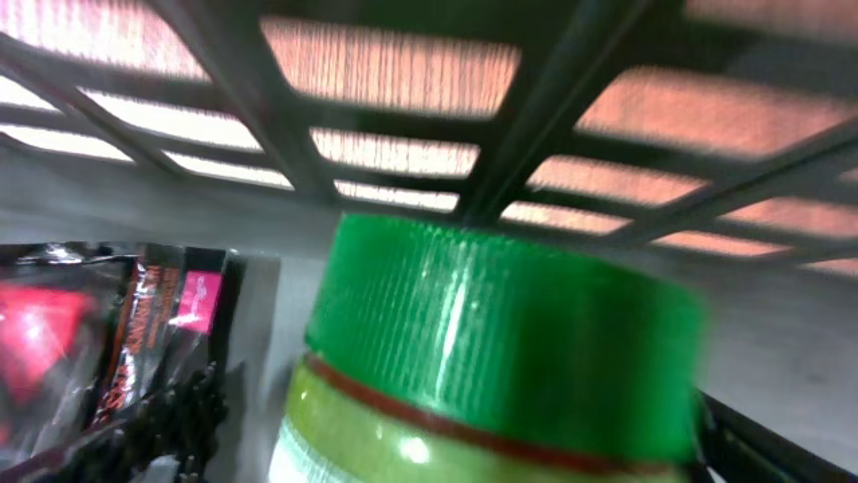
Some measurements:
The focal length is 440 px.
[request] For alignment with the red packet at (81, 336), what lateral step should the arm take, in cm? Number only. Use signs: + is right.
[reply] -8.0
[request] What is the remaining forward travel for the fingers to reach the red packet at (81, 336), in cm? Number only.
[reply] 0.9
